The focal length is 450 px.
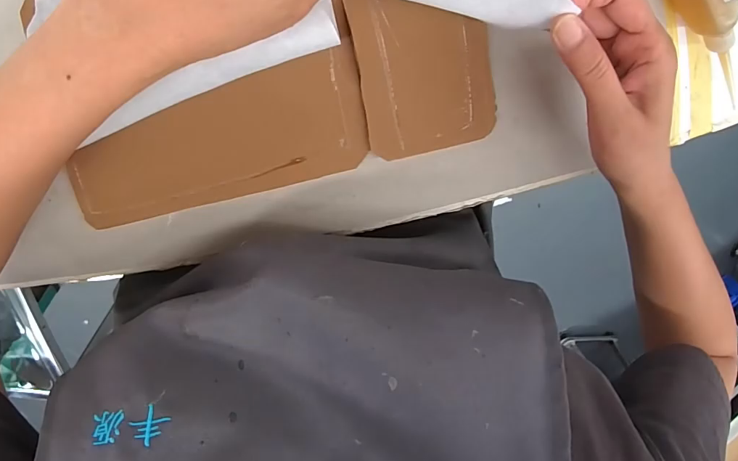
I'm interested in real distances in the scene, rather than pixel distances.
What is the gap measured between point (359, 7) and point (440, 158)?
0.319ft

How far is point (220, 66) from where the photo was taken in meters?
0.188

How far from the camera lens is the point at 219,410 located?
16.2cm

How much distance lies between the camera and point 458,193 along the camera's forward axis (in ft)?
0.888

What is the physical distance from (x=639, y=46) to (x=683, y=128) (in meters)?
0.184

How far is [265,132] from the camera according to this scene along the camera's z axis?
223 millimetres

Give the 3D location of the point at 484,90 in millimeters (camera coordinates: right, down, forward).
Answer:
(69, -77, 242)

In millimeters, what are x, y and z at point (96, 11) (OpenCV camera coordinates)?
(-93, -75, 120)

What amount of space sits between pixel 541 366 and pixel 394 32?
0.174 meters

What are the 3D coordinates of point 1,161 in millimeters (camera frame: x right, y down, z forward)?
(-133, -21, 122)

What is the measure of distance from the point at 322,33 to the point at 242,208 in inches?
4.20

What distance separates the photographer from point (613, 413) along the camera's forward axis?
0.188m

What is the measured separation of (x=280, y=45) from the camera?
188mm

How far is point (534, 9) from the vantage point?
0.554 ft

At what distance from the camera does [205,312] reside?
0.187 metres

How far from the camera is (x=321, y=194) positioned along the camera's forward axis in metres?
0.249
